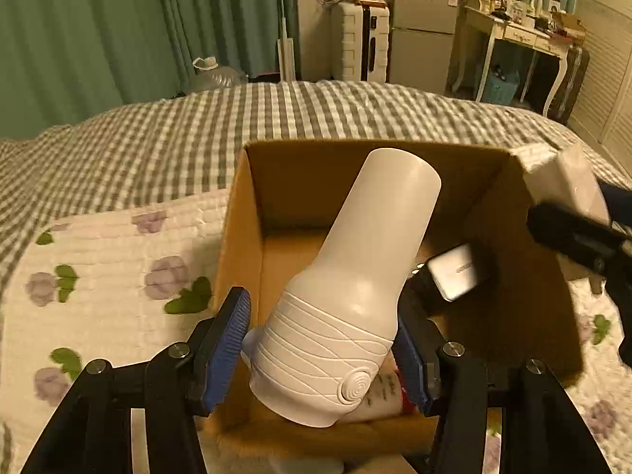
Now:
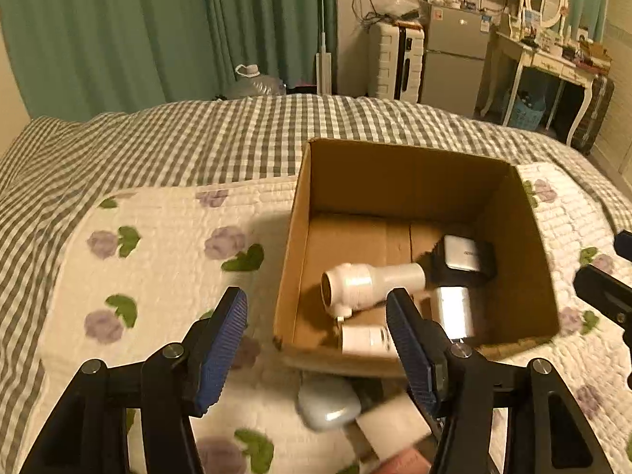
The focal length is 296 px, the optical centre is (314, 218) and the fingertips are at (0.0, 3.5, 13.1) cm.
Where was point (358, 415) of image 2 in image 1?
out of view
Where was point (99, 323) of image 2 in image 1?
[48, 383]
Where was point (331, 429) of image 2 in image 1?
out of view
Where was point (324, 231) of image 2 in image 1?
[282, 252]
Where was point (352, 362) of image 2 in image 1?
[323, 435]
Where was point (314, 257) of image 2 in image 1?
[271, 286]
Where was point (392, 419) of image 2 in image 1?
out of view
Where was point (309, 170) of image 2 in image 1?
[249, 180]
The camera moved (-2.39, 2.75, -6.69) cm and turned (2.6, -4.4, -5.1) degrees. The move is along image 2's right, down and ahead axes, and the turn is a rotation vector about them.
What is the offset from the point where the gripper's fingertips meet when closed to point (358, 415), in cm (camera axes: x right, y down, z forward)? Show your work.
In image 1: out of view, so can't triangulate
Estimated depth ≈ 22.0 cm
Right of the camera ≈ 4.0 cm
Down from the camera ≈ 17.6 cm
From the fingertips = (right, down, depth) − fingertips = (4.0, 17.6, 22.0) − (0.0, 3.5, 13.1) = (4.0, 14.1, 8.9) cm
Between the fingers? no
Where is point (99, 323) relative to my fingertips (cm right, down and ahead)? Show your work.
In image 1: (48, 383)
Lens distortion: too large to triangulate
Estimated depth ≈ 23.5 cm
Right of the camera ≈ -22.6 cm
Down from the camera ≈ 11.0 cm
From the fingertips = (right, down, depth) − fingertips = (-22.6, 11.0, 23.5) − (0.0, 3.5, 13.1) = (-22.6, 7.5, 10.4) cm
Between the fingers? no
